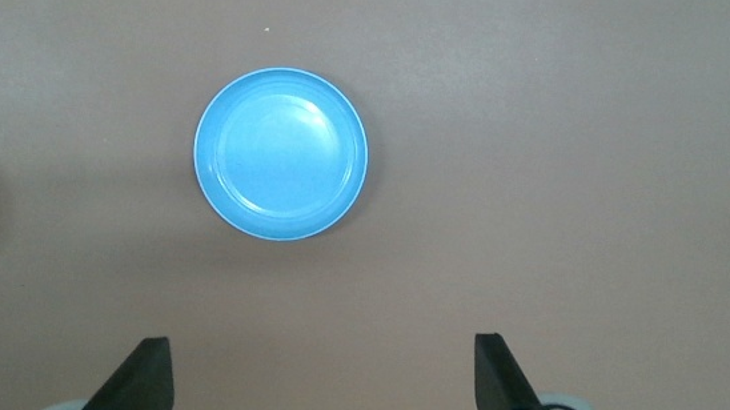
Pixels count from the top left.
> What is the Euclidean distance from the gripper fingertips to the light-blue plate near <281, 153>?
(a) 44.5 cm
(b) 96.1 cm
a
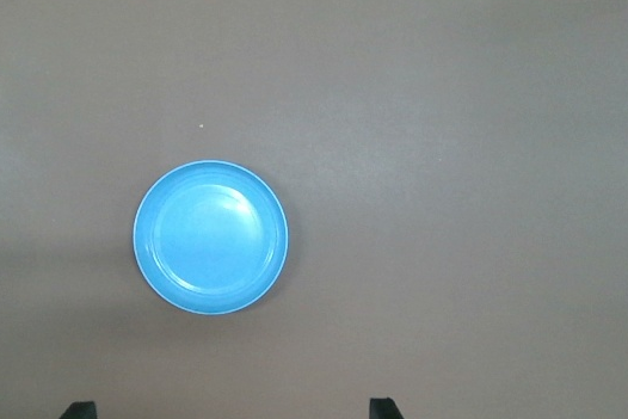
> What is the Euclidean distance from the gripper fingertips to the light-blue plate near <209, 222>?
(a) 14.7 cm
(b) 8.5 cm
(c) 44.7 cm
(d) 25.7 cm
c
